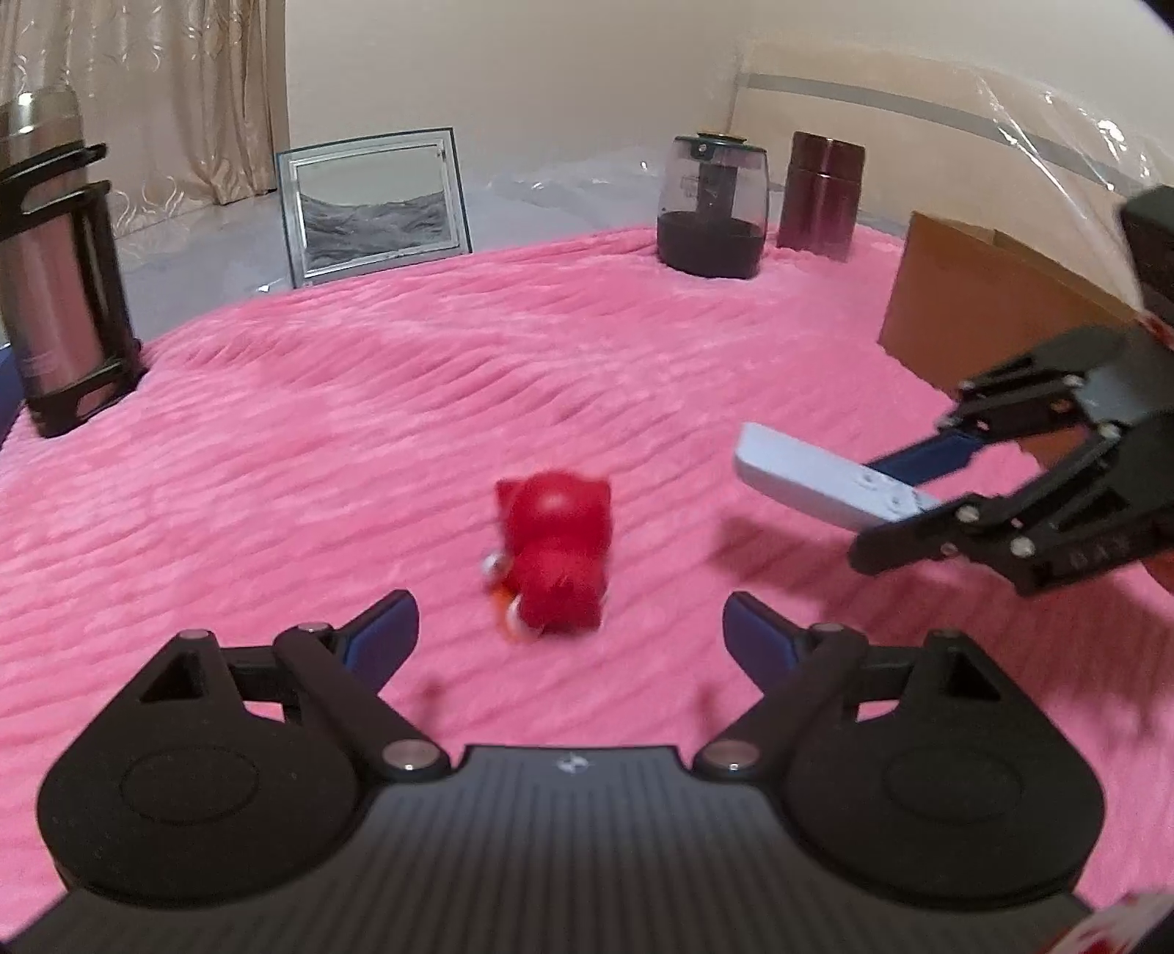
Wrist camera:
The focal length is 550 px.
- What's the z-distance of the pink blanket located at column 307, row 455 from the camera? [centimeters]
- Close to 27.7 cm.
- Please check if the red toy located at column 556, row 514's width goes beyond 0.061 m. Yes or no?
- No.
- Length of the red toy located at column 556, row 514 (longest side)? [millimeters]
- Probably 64 mm.
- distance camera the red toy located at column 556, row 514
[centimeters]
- Approximately 20.8 cm.
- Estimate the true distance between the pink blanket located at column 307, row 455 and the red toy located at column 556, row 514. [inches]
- Somewhere around 6.2 in.
